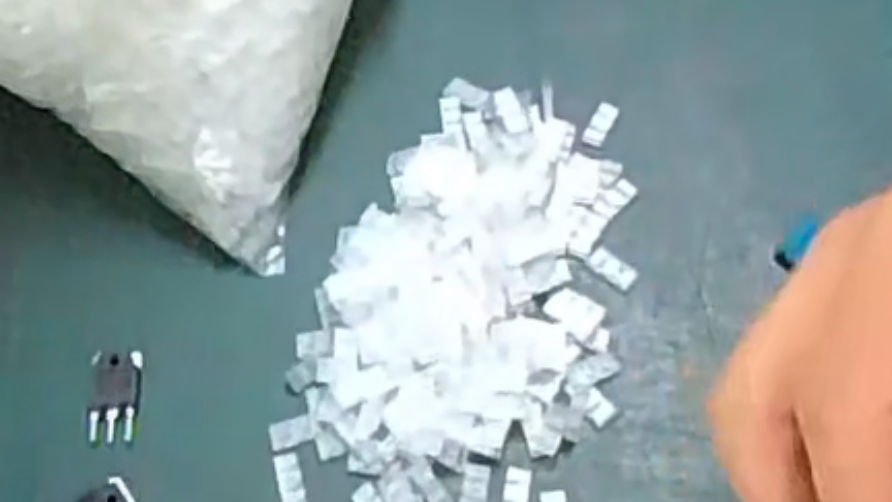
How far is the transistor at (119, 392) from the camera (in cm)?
35.3
